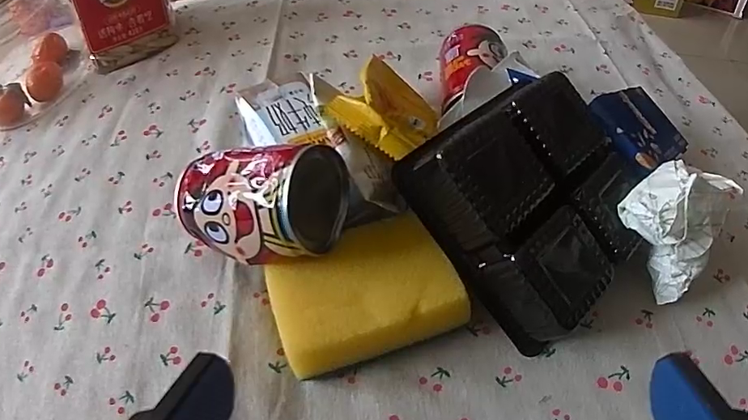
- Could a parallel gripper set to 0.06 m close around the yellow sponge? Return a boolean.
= False
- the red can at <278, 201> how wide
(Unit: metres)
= 0.052
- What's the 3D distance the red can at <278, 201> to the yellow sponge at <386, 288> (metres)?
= 0.062
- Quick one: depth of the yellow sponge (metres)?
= 0.222
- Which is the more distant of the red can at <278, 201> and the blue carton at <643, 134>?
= blue carton
